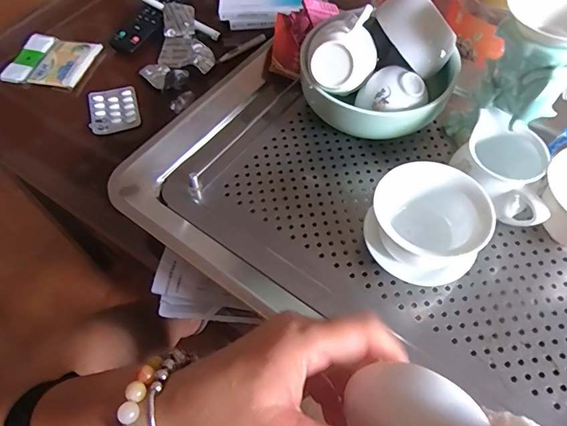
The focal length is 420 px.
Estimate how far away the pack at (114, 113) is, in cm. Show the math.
Edge pixels: (88, 125), (141, 117)
True size: about 7.1 cm
Apparent size = sqrt((141 - 88)^2 + (125 - 117)^2) = 54 px
Depth = focal length * true size / apparent size = 420 * 7.1 / 54 = 55.2 cm
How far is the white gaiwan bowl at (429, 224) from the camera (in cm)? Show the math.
Edge pixels: (363, 223), (496, 223)
True size: about 11.6 cm
Apparent size = 496 - 363 = 133 px
Depth = focal length * true size / apparent size = 420 * 11.6 / 133 = 36.6 cm
